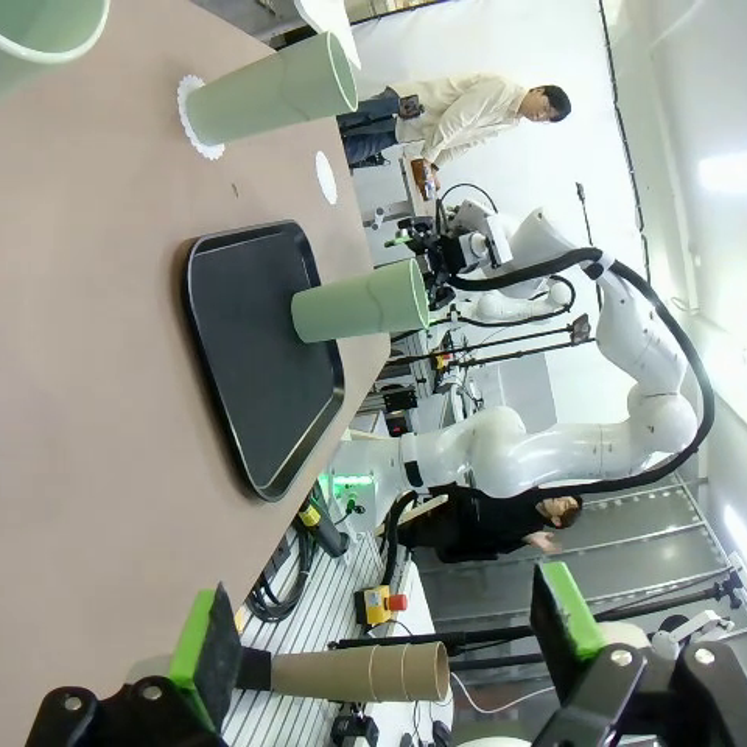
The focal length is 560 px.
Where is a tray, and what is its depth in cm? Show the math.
Position in the image: (274, 388)
Edge pixels: (235, 231), (298, 469)
Span in the image = √((298 - 235)² + (469 - 231)²) = 246 px
True span ≈ 26.3 cm
Distance from the camera = focal length × true span / span in the image = 560 × 26.3 / 246 = 59.9 cm
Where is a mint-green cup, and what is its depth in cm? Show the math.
Position in the image: (385, 299)
Edge pixels: (353, 277), (364, 334)
Span in the image = √((364 - 353)² + (334 - 277)²) = 58 px
True span ≈ 6.9 cm
Distance from the camera = focal length × true span / span in the image = 560 × 6.9 / 58 = 66.6 cm
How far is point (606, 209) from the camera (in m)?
3.50
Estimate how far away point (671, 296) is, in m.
3.93
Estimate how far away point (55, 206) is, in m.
0.31
